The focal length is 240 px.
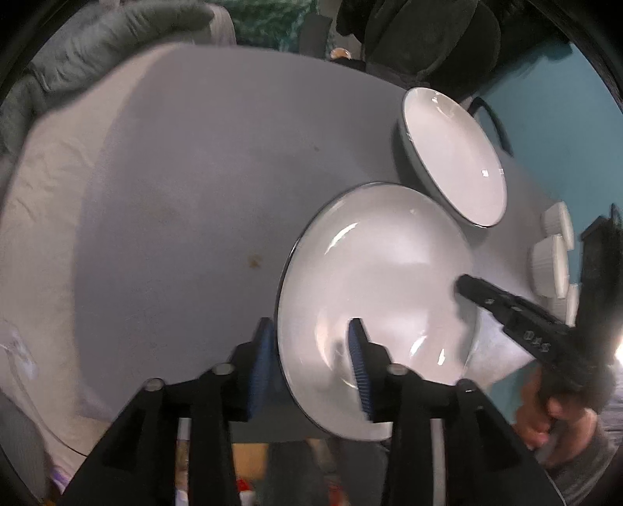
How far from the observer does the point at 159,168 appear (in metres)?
0.151

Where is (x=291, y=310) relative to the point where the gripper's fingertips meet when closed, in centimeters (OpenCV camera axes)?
(-1.1, -0.7, 0.5)

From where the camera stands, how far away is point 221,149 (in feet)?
0.551

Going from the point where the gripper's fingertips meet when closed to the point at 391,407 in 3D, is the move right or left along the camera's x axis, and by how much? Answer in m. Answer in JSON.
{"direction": "right", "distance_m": 0.027}

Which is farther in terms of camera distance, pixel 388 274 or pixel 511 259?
pixel 511 259

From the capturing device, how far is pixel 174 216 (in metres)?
0.153

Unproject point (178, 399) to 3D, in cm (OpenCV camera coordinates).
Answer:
(-4.6, 4.8, 6.3)

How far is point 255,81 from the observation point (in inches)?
7.18

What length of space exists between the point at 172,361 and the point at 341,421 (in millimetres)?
124

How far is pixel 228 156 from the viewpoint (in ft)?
0.555

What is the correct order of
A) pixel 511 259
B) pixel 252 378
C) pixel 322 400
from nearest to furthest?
pixel 252 378 < pixel 322 400 < pixel 511 259

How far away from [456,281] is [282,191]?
16.1cm

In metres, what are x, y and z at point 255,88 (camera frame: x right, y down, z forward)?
(-0.053, -0.168, 0.182)

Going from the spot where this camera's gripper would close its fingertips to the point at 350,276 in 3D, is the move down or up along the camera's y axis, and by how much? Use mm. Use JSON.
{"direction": "up", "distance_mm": 25}

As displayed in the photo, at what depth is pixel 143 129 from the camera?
0.483 ft

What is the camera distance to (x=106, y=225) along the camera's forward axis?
134 millimetres

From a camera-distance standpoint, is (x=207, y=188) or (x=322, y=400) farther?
(x=207, y=188)

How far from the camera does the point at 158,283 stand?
0.478 feet

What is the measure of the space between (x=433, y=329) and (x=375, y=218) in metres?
0.102

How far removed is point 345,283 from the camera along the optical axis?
160 millimetres

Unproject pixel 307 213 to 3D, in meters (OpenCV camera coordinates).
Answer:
(-0.003, -0.038, 0.183)

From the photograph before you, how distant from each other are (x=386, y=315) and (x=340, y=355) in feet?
0.151

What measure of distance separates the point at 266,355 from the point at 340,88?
0.260 m

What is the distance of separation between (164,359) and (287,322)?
10.1cm

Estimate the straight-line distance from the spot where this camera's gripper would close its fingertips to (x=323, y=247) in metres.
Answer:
0.048

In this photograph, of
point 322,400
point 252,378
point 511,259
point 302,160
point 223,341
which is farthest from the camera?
point 511,259

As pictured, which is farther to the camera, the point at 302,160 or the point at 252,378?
the point at 302,160
